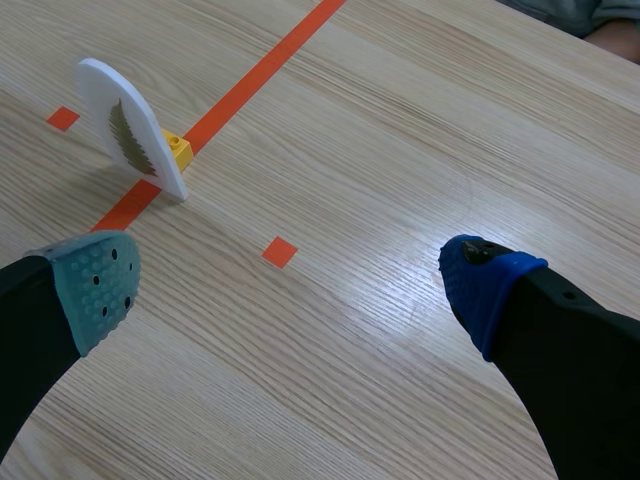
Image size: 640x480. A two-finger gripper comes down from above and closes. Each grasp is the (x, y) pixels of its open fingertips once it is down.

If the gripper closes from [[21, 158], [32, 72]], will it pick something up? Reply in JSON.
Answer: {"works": false, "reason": "misses"}

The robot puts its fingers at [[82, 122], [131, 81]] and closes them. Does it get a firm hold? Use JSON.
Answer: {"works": true}

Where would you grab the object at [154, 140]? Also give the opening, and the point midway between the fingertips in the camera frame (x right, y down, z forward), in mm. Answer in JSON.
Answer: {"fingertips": [[82, 133], [146, 78]], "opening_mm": 55, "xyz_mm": [-131, -83, 241]}

